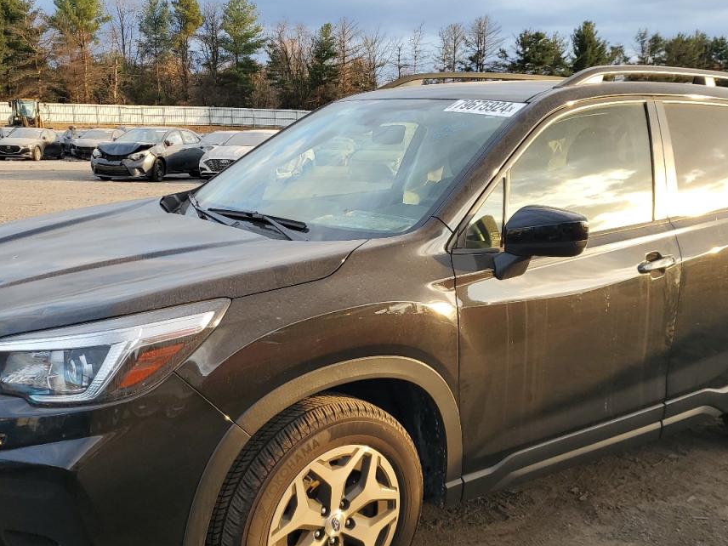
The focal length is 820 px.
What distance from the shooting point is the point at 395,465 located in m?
2.83

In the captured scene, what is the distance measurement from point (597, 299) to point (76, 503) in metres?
2.09

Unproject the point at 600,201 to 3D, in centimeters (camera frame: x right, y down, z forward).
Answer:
(100, -30, 346)

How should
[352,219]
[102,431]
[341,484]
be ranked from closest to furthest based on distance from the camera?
1. [102,431]
2. [341,484]
3. [352,219]

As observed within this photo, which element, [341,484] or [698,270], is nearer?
[341,484]

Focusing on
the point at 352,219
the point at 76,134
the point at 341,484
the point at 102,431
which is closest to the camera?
the point at 102,431

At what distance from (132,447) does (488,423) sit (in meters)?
1.36

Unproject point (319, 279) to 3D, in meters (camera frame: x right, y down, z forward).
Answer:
(-0.15, 0.02, 2.66)

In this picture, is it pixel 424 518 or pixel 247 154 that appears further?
pixel 247 154

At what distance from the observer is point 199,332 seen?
7.89 feet

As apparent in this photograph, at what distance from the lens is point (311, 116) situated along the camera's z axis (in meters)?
4.41

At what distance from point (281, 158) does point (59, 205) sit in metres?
12.1

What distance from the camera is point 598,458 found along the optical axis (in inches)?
139

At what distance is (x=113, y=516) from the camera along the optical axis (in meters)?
2.30

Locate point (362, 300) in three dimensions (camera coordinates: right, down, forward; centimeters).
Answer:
(0, 9, 268)

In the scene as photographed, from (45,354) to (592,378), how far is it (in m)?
2.12

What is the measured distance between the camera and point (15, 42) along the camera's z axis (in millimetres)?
72911

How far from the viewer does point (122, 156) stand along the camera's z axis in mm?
22162

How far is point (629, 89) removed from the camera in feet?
12.1

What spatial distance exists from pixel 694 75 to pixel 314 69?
2917 inches

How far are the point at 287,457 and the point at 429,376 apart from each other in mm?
605

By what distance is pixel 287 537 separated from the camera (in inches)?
104

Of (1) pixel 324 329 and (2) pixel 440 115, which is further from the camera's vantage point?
(2) pixel 440 115
